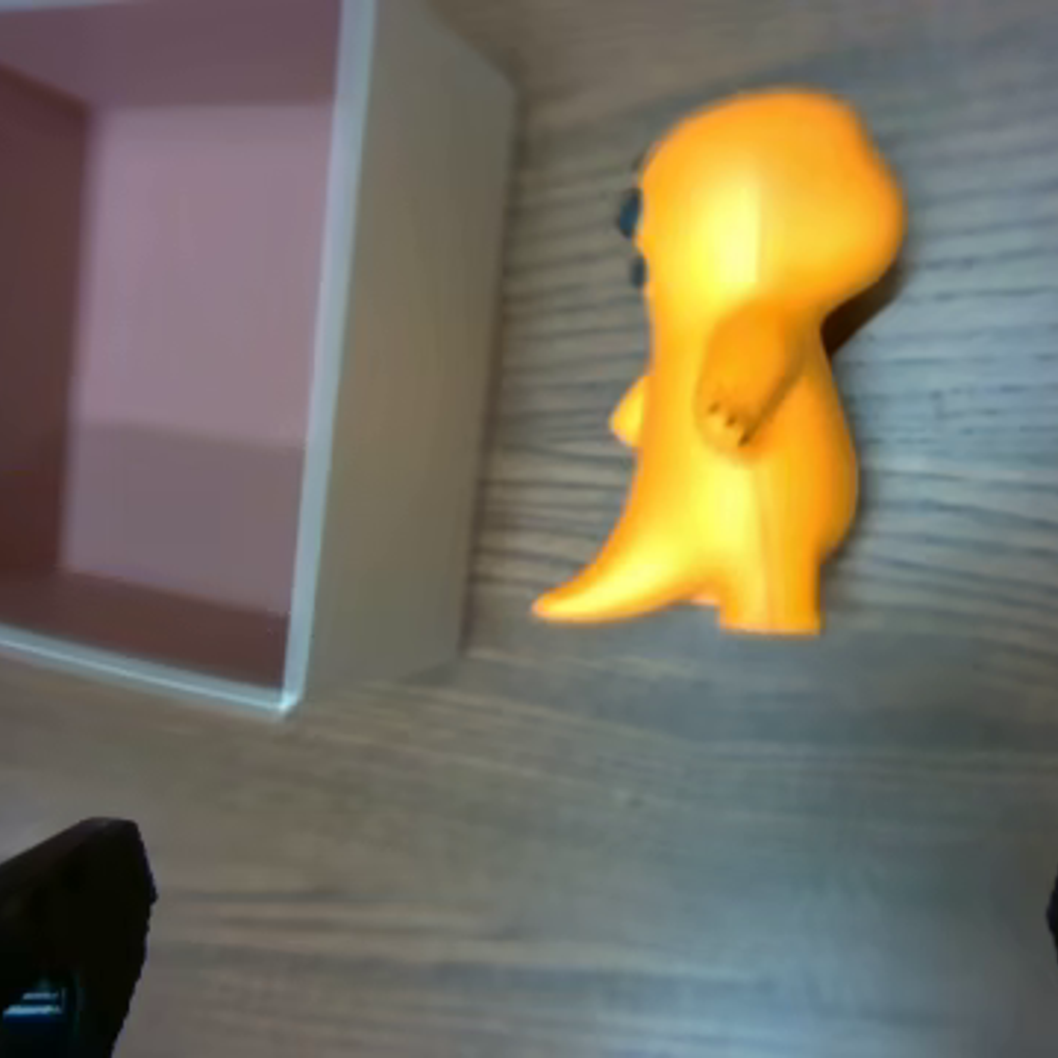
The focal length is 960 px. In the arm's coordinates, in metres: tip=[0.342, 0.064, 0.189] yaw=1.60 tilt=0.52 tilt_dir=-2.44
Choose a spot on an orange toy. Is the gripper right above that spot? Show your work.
Orange toy: pixel (768, 233)
Where the gripper would land: (815, 624)
Error right in the image ~ -0.005 m
Error up in the image ~ 0.099 m
Image right, in the arm's axes = (cos(yaw), sin(yaw)) = (cos(1.60), sin(1.60)) = (-0.029, 1.000)
Image up, in the arm's axes = (-sin(yaw), cos(yaw)) = (-1.000, -0.029)
Move = error right * image right + error up * image up = -0.005 * (-0.029, 1.000) + 0.099 * (-1.000, -0.029) = (-0.099, -0.008) m
Goal = tip + move = (0.342, 0.064) + (-0.099, -0.008) = (0.243, 0.056) m
Length of the move = sqrt((-0.099)**2 + (-0.008)**2) = 0.099 m
Lined up (within 0.02 m)? 0.099 >= 0.02, so no
